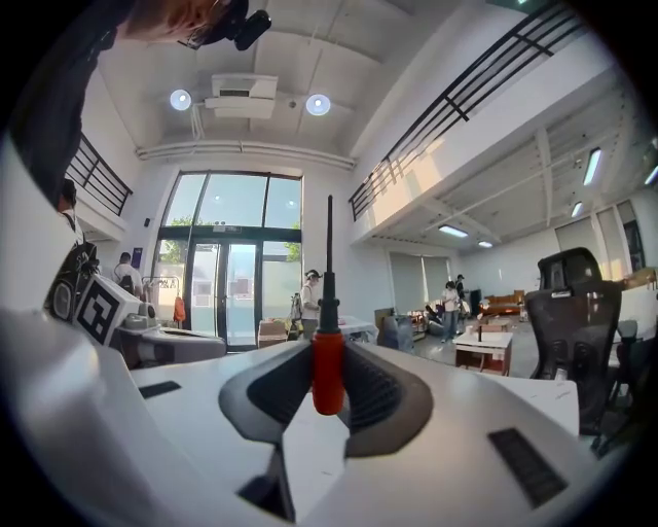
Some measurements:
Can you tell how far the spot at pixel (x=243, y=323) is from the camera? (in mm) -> Roughly 2982 millimetres.
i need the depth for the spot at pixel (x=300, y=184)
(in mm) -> Roughly 4124 millimetres.
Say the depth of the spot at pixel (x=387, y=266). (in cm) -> Roughly 432.3 centimetres.
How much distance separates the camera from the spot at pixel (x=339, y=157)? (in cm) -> Roughly 419.1 centimetres.
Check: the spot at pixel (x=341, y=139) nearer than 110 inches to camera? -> No.
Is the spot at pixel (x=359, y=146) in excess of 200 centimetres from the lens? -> Yes.
